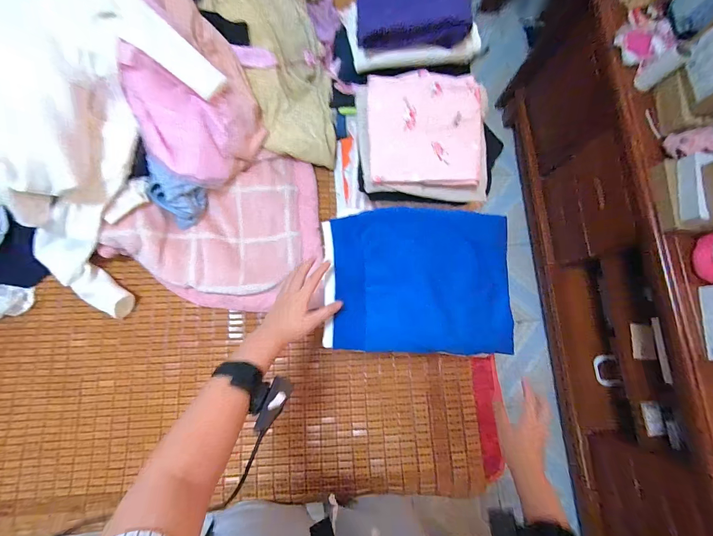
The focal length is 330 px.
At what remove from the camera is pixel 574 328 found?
1.151 meters

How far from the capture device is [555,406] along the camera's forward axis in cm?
125.9

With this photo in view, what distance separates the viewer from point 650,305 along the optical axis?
0.930 m

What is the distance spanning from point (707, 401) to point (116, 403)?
125.3 centimetres

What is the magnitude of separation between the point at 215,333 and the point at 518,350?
1218mm

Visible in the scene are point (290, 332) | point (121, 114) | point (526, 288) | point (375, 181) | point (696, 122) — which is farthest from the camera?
point (526, 288)

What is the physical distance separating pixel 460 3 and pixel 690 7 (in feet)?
2.385

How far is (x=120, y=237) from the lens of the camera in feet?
2.163

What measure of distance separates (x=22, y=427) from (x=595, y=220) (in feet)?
4.995

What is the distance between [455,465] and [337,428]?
252mm

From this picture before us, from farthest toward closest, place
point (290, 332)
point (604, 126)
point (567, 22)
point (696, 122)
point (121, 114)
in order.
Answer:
point (567, 22)
point (604, 126)
point (696, 122)
point (121, 114)
point (290, 332)

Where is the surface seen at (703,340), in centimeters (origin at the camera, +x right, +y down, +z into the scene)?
(75.8, 15.9, 72.1)

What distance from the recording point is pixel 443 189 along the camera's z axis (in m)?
0.605

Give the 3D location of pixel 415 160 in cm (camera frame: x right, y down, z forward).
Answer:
(10.6, -19.3, 59.4)

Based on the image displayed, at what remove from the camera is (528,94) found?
128.7 cm

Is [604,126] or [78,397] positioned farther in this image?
[604,126]

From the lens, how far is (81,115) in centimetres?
60.2

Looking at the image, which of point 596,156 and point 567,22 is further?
point 567,22

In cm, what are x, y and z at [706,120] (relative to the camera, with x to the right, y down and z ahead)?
(80.0, -33.6, 75.3)

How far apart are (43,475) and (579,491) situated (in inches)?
59.06

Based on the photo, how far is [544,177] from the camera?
1218mm

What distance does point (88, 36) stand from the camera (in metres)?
0.598

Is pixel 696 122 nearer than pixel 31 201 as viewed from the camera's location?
No
